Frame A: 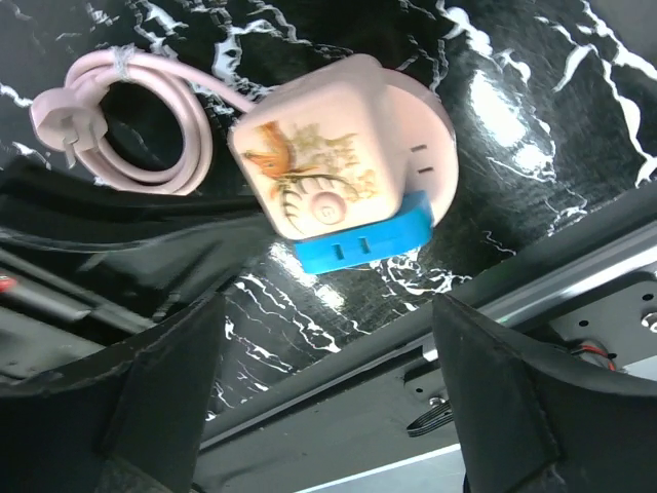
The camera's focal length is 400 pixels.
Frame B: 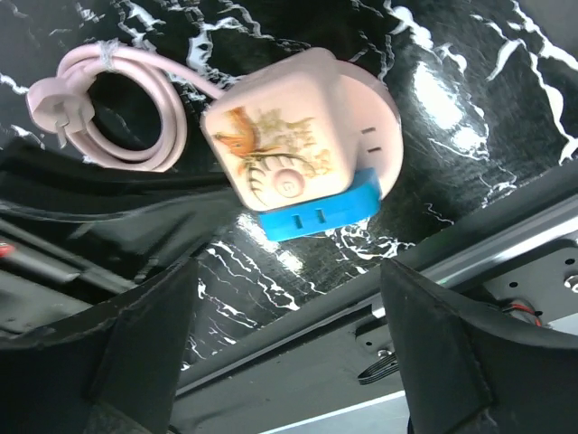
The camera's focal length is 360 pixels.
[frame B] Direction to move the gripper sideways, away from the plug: right.
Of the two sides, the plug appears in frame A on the left.
